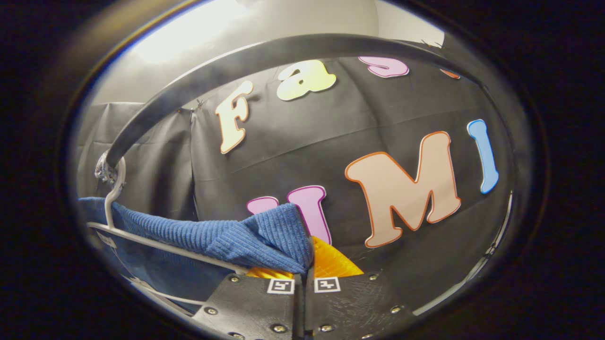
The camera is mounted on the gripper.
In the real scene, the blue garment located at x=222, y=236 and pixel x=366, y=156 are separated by thirty-six centimetres, point to point.
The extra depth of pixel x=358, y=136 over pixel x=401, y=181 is six centimetres.
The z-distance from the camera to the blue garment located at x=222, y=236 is nine centimetres.
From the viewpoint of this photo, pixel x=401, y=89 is thirty-six centimetres away.
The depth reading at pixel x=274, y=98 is fifty-one centimetres.
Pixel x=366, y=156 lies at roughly thirty-six centimetres from the camera.
